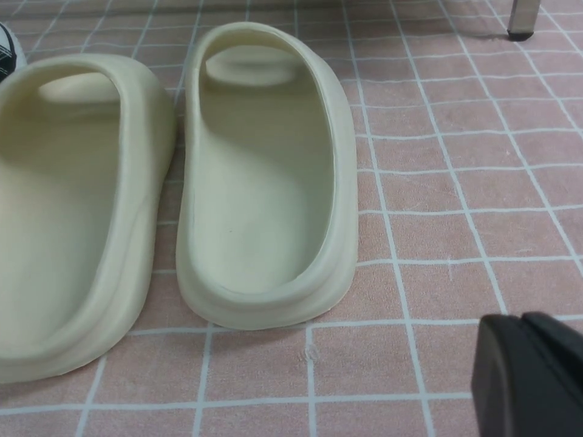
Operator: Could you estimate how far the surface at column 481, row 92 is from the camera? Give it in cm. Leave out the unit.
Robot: 43.1
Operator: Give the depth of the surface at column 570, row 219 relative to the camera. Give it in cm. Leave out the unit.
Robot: 32.4
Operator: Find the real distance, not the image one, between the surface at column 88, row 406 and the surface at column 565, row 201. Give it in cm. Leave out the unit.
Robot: 28.8
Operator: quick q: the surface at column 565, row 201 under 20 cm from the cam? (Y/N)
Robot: N.
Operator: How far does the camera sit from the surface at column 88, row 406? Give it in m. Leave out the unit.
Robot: 0.249
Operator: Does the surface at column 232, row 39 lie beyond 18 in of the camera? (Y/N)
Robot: N.
